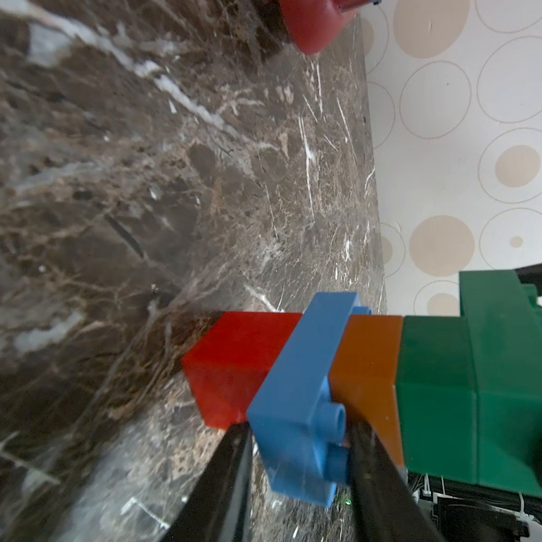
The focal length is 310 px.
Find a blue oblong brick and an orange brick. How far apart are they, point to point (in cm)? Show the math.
Blue oblong brick: at (299, 393), depth: about 8.8 cm
Orange brick: at (368, 369), depth: about 9.2 cm
Offset in the image plane: about 2.1 cm
Depth offset = 9.2 - 8.8 = 0.4 cm
Straight-line distance = sqrt(offset in the image plane^2 + depth offset^2) = sqrt(2.1^2 + 0.4^2) = 2.1 cm
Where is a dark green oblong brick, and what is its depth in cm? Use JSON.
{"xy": [514, 369], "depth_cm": 8.1}
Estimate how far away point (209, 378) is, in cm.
11.4
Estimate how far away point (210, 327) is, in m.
0.133
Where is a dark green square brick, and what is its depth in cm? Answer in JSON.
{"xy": [436, 393], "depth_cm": 8.2}
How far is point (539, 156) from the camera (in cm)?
47.3
